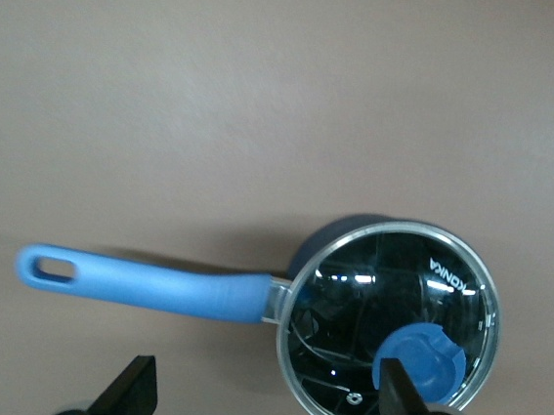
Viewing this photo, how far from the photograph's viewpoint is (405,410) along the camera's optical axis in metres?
0.110

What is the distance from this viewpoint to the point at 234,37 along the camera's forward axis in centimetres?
33.9

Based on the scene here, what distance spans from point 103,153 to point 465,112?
13.27 inches

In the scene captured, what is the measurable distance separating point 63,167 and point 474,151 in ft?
1.251

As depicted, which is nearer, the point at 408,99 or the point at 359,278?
the point at 359,278

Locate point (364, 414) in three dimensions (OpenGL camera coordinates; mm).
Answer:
(69, -163, -287)

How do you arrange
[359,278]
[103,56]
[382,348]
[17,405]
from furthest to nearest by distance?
[17,405] > [103,56] > [359,278] > [382,348]

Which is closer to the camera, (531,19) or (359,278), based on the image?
(359,278)

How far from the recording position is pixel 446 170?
0.360 meters

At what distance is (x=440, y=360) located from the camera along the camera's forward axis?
0.240 m

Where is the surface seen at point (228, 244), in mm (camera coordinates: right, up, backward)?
(-46, -36, -361)

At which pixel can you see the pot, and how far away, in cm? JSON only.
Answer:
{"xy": [335, 243], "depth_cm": 26.9}

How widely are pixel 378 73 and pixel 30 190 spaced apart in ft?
1.086

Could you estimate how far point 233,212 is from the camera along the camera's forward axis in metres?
0.358

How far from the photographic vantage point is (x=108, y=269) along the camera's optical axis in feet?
0.881

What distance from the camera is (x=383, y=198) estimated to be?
36.1cm

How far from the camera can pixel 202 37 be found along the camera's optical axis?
33.7 cm

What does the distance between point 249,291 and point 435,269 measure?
0.141 m
